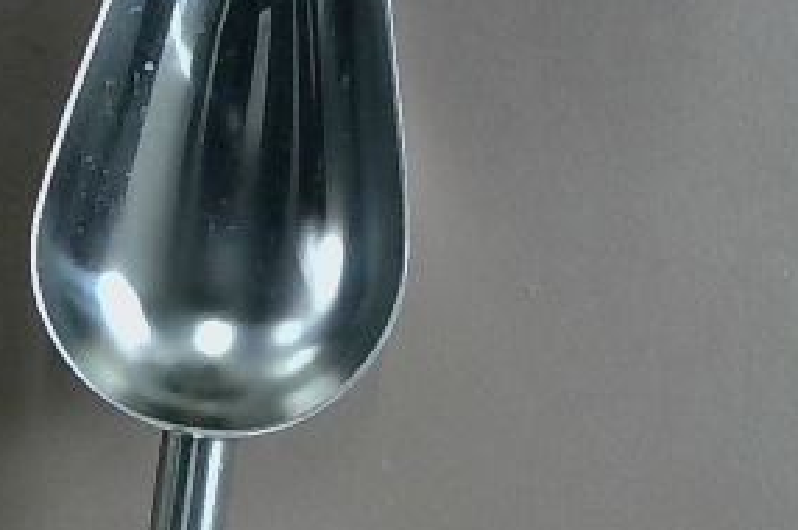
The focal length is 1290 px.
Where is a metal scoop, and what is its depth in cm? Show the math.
Location: (221, 230)
Edges: (62, 355), (372, 355)
Size in pixels = 372 − 62 = 310 px
True size ≈ 8.1 cm
Distance = focal length × true size ÷ size in pixels = 1290 × 8.1 ÷ 310 = 33.7 cm
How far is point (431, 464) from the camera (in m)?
0.382
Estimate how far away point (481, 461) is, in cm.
38.1
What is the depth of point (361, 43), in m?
0.352
